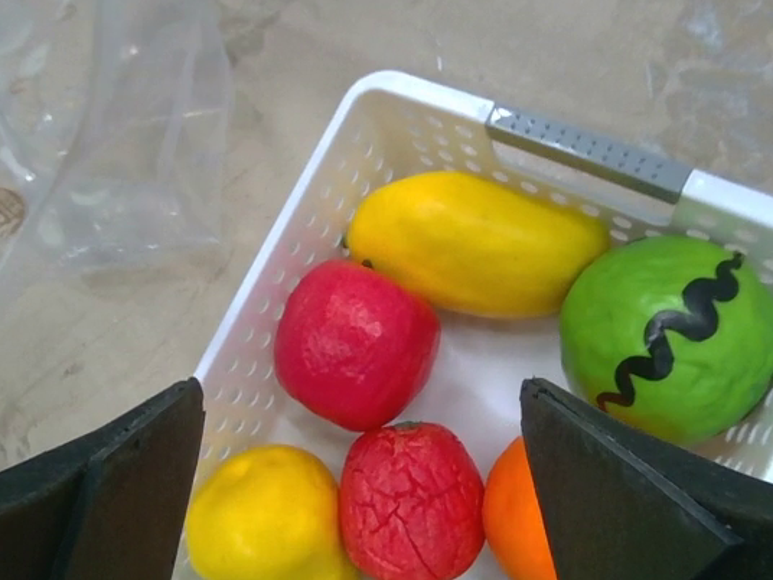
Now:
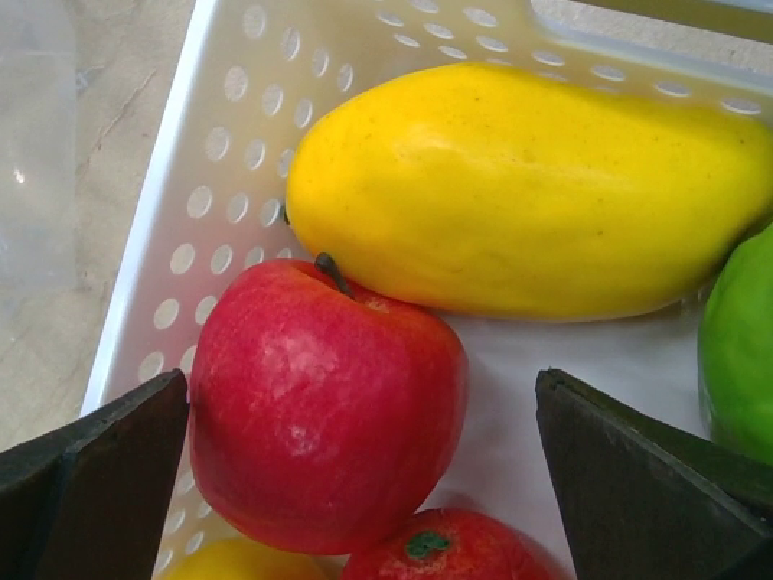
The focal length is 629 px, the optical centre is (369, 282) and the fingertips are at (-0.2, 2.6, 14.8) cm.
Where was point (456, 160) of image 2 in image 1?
[447, 214]
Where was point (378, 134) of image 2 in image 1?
[409, 199]
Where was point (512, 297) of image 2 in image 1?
[467, 293]
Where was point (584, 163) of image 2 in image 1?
[512, 224]
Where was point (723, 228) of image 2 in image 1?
[574, 263]
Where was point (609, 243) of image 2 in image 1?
[520, 264]
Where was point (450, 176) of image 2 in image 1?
[444, 222]
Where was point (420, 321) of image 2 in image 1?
[416, 299]
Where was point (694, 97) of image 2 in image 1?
[569, 204]
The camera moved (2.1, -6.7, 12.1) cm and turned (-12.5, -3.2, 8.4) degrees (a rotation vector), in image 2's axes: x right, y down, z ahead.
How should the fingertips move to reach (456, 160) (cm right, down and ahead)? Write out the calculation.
In image 1: (447, 214)
Lens distortion: small
Corrected for the turn = (447, 214) rotated by (12.5, 3.2, -8.4) degrees = (466, 54)
Shift in y = 54 - 160 = -106 px
Pixels from centre = 54 - 282 = -228 px
Depth = (focal length * move down - pixels from centre * move ahead) / shift = (629 * (-6.7) - (-228) * 12.1) / (-106) = (-4214.3 - (-2758.8)) / (-106) = -1455.5 / (-106) = 13.7 cm
Right of the camera = (x - centre x) * depth / focal length = (456 - 369) * 13.7 / 629 = 1.9 cm
Down from the camera = (y - centre y) * depth / focal length = (160 - 282) * 13.7 / 629 = -2.7 cm
From the fingertips = (right, down, depth) - fingertips = (1.9, -2.7, 13.7) - (-0.2, 2.6, 14.8) = (2.1, -5.3, -1.1) cm
Is that point where the fingertips would close? no
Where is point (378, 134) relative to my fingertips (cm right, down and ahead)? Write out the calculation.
In image 1: (409, 199)
Lens distortion: small
Corrected for the turn = (409, 199) rotated by (12.5, 3.2, -8.4) degrees = (424, 44)
Shift in y = 44 - 134 = -90 px
Pixels from centre = 44 - 282 = -238 px
Depth = (focal length * move down - pixels from centre * move ahead) / shift = (629 * (-6.7) - (-238) * 12.1) / (-90) = (-4214.3 - (-2879.8)) / (-90) = -1334.5 / (-90) = 14.8 cm
Right of the camera = (x - centre x) * depth / focal length = (378 - 369) * 14.8 / 629 = 0.2 cm
Down from the camera = (y - centre y) * depth / focal length = (134 - 282) * 14.8 / 629 = -3.5 cm
From the fingertips = (right, down, depth) - fingertips = (0.2, -3.5, 14.8) - (-0.2, 2.6, 14.8) = (0.4, -6.1, 0.0) cm
Is that point where the fingertips would close? no
